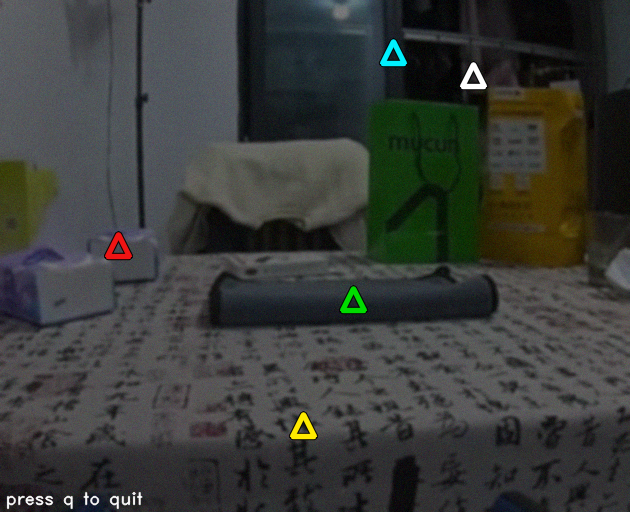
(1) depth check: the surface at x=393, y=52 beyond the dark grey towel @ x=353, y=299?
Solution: yes
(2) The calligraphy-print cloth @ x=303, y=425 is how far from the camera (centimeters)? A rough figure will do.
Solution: approx. 34 cm
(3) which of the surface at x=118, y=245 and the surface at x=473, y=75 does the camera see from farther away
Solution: the surface at x=473, y=75
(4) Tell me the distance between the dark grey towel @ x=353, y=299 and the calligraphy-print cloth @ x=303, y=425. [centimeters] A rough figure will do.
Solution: approx. 26 cm
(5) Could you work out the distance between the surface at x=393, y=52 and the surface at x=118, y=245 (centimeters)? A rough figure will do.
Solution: approx. 196 cm
